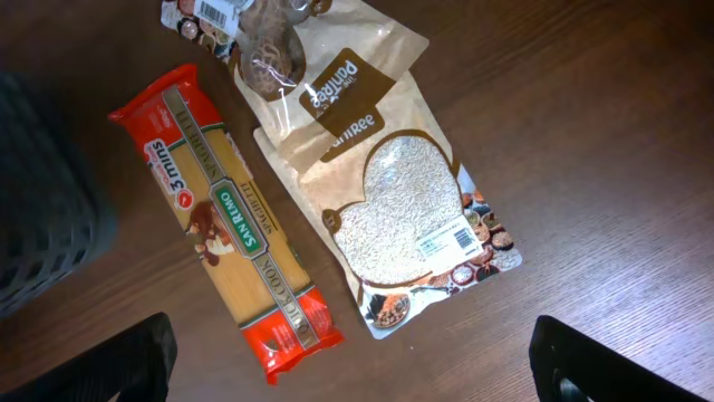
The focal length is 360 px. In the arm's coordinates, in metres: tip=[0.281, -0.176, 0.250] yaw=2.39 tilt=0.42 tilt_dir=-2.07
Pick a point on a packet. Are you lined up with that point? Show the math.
Packet: at (170, 117)
Going straight down, the gripper lands at: (383, 233)
Offset right in the picture ≈ -0.202 m
Offset up in the picture ≈ 0.107 m
Picture right, in the arm's axes = (cos(yaw), sin(yaw)) = (cos(2.39), sin(2.39)) = (-0.731, 0.683)
Picture up, in the arm's axes = (-sin(yaw), cos(yaw)) = (-0.683, -0.731)
Move = offset right · picture right + offset up · picture up = -0.202 · (-0.731, 0.683) + 0.107 · (-0.683, -0.731) = (0.075, -0.216) m
Goal = tip + move = (0.281, -0.176) + (0.075, -0.216) = (0.356, -0.392) m
Length of the move = √(0.075² + (-0.216)²) = 0.229 m
Lined up (within 0.02 m)? 0.229 ≥ 0.02, so no
